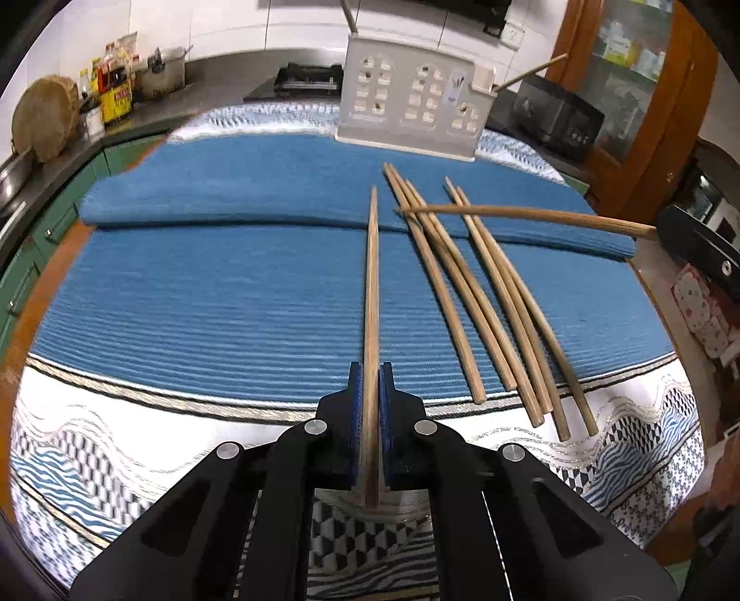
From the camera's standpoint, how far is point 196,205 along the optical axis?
0.192 metres

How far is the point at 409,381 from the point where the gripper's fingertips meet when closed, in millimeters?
28

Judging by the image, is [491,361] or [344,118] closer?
[491,361]

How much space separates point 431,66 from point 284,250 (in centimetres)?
26.2

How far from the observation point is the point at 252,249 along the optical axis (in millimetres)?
190

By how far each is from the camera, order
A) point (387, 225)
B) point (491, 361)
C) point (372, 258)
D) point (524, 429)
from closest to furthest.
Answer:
1. point (524, 429)
2. point (491, 361)
3. point (372, 258)
4. point (387, 225)

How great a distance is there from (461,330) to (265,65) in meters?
1.145

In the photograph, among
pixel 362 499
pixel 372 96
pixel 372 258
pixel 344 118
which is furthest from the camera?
pixel 344 118

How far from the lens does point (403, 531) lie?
9.8 centimetres

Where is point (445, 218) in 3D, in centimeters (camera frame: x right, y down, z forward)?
(6.3, -6.9, 23.6)

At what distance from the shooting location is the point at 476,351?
0.548 feet

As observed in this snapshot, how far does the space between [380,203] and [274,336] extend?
14.6 cm

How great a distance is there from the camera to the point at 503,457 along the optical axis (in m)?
0.062

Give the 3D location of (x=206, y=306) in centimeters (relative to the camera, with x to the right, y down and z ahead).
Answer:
(-10.3, 0.5, 15.5)

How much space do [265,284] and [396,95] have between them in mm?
263

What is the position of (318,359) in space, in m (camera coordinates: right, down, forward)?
(-0.029, 0.032, 0.148)

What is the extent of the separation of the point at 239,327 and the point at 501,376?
0.157 meters

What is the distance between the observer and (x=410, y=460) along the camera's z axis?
0.070m

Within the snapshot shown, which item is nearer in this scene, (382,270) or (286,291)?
(286,291)

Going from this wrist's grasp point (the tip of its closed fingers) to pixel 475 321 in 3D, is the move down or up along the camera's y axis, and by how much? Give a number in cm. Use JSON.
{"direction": "up", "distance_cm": 2.0}

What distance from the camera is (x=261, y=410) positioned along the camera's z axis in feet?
0.411

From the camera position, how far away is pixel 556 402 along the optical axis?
0.477 feet

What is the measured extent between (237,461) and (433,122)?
0.367 metres

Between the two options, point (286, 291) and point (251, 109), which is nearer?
point (286, 291)

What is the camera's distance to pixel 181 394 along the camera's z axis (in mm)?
119

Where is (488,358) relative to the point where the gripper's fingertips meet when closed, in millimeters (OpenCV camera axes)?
(72, 3, 34)

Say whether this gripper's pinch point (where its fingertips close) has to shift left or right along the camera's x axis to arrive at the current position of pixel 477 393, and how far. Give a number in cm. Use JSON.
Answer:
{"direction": "right", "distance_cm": 5.8}
